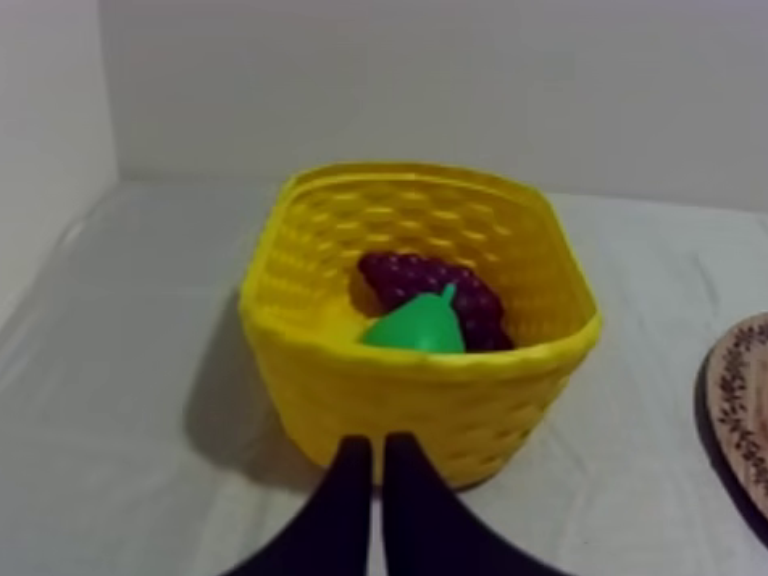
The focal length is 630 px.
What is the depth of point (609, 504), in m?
0.328
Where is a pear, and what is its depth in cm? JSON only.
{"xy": [415, 326], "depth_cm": 37.0}
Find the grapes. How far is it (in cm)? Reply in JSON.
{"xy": [476, 304], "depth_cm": 43.5}
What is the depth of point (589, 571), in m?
0.291
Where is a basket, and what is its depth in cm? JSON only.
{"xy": [354, 379], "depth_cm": 27.7}
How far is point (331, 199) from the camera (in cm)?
46.5
